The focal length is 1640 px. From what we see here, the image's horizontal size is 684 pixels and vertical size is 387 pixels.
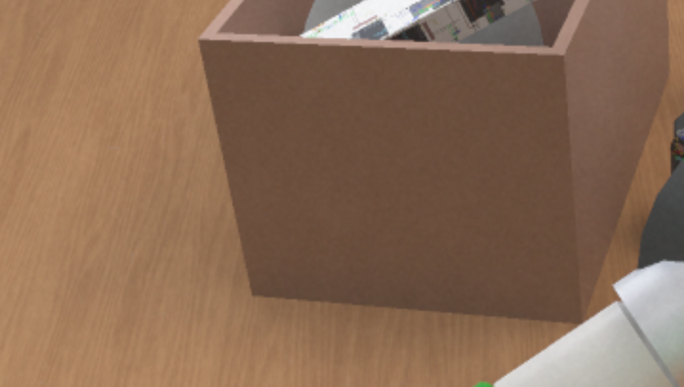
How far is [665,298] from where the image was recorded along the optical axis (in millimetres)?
746

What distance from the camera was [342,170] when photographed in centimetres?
118.1

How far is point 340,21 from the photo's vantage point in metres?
1.205

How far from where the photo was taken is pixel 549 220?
3.755ft

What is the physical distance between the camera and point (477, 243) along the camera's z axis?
3.859 ft

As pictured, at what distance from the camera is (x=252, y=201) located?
1.223 m

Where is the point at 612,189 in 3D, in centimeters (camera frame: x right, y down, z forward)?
(20.8, -0.3, 125.9)

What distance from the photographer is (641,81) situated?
4.413 ft

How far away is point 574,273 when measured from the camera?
1163mm

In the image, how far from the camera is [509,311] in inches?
47.27
